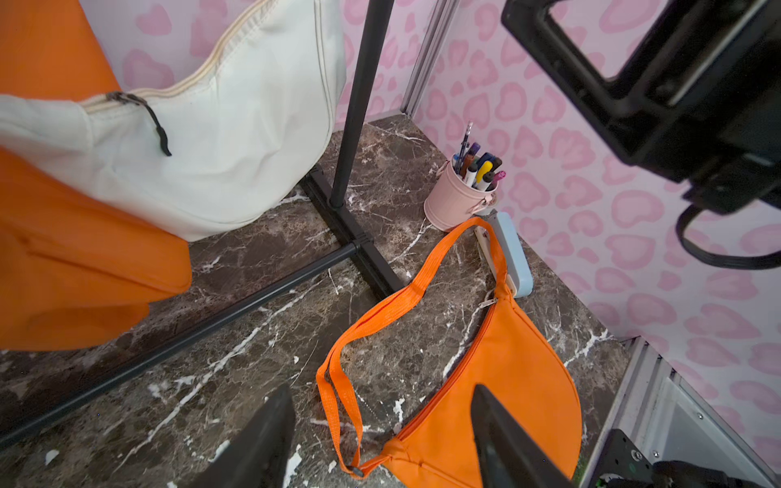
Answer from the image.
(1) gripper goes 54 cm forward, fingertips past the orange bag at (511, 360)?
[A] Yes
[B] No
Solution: A
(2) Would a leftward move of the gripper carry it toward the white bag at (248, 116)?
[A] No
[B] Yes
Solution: B
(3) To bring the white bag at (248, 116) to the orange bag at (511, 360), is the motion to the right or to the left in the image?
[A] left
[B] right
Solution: B
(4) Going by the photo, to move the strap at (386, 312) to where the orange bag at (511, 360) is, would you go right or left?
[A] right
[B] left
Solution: A
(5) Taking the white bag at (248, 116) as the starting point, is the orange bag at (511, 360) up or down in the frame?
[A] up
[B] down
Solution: B
